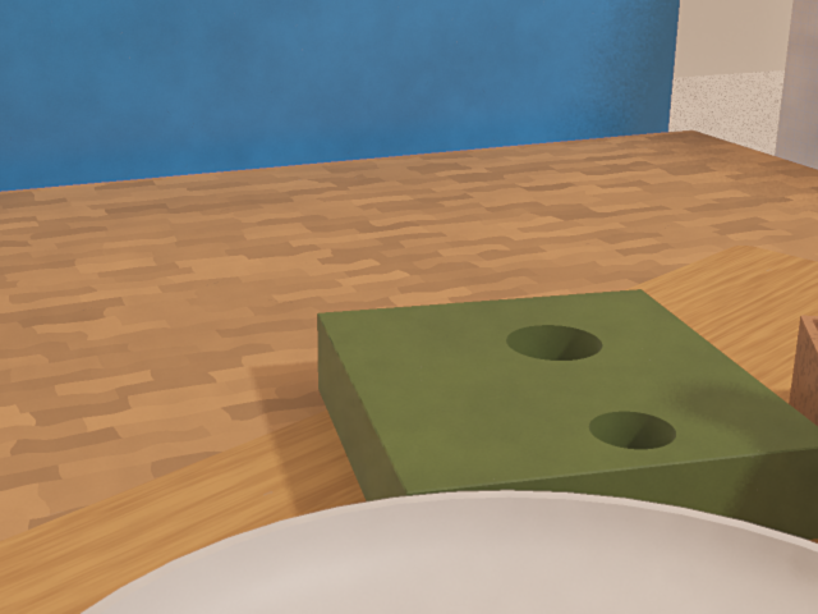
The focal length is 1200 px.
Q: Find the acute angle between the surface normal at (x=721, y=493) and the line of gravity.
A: 90°
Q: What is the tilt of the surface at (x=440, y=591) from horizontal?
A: 30°
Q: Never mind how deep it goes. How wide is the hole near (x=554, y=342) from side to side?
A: 36 mm
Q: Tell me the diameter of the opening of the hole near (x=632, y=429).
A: 28 mm
